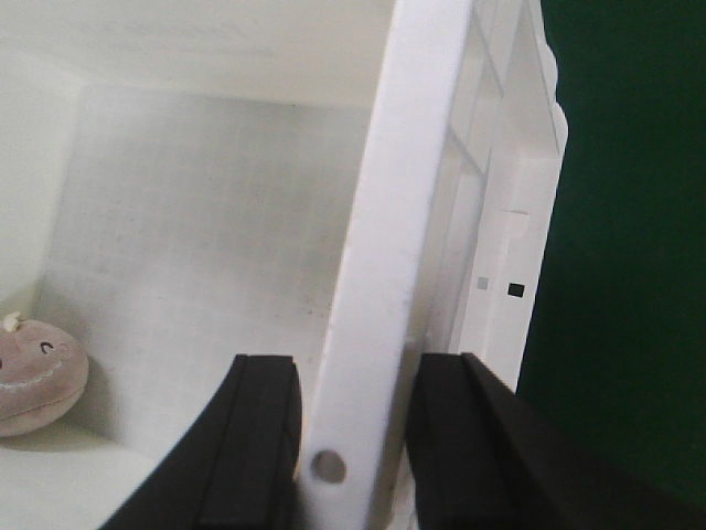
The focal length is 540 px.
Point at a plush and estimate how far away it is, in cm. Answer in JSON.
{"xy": [42, 359], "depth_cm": 36.8}
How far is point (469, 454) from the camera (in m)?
0.09
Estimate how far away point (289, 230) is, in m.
0.37
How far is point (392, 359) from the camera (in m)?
0.10
